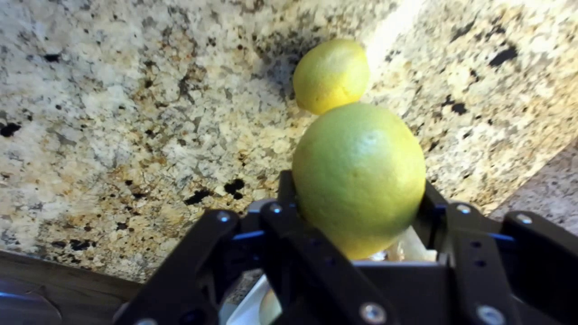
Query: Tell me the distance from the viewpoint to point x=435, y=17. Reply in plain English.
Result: From the viewpoint of this photo, point x=435, y=17 is 31.5 cm away.
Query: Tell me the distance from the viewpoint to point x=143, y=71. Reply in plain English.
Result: From the viewpoint of this photo, point x=143, y=71 is 28.0 cm away.
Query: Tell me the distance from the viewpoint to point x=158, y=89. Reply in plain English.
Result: From the viewpoint of this photo, point x=158, y=89 is 29.0 cm away.
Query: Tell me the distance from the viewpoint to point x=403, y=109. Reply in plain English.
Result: From the viewpoint of this photo, point x=403, y=109 is 36.2 cm away.
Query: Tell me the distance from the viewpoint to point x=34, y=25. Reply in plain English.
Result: From the viewpoint of this photo, point x=34, y=25 is 24.5 cm away.
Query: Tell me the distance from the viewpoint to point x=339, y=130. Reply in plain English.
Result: From the viewpoint of this photo, point x=339, y=130 is 12.8 cm away.
